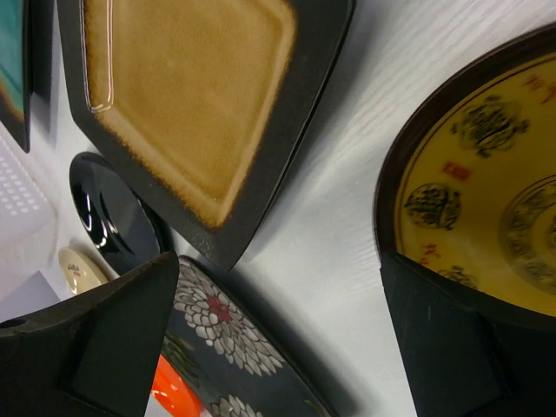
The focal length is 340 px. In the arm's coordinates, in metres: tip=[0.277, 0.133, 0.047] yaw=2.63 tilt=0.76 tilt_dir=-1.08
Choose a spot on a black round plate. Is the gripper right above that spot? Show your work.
Black round plate: pixel (124, 229)
Where the gripper would land: (343, 215)
Error right in the image ~ -0.242 m
Error up in the image ~ -0.089 m
Image right, in the arm's axes = (cos(yaw), sin(yaw)) = (cos(2.63), sin(2.63)) = (-0.872, 0.490)
Image up, in the arm's axes = (-sin(yaw), cos(yaw)) = (-0.490, -0.872)
Move = error right * image right + error up * image up = -0.242 * (-0.872, 0.490) + (-0.089) * (-0.490, -0.872) = (0.255, -0.041) m
Target = tip + move = (0.277, 0.133) + (0.255, -0.041) = (0.532, 0.092) m
Length of the move = sqrt(0.255**2 + (-0.041)**2) = 0.258 m
Lined up (within 0.02 m)? 0.258 >= 0.02, so no
